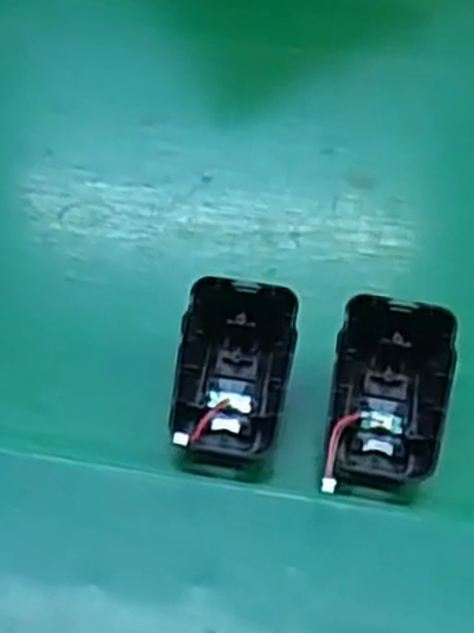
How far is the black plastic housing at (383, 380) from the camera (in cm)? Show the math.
Edges: (402, 301), (379, 489)
Physical span ≈ 7.5 cm
Span in the image = √((402 - 379)² + (489 - 301)²) = 189 px
Focal length ≈ 970 px
Depth = focal length · physical span / span in the image = 970 · 7.5 / 189 = 38.5 cm
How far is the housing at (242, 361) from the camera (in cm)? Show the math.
Edges: (245, 281), (220, 466)
Physical span ≈ 7.5 cm
Span in the image = √((245 - 220)² + (466 - 281)²) = 187 px
Depth = focal length · physical span / span in the image = 970 · 7.5 / 187 = 38.9 cm
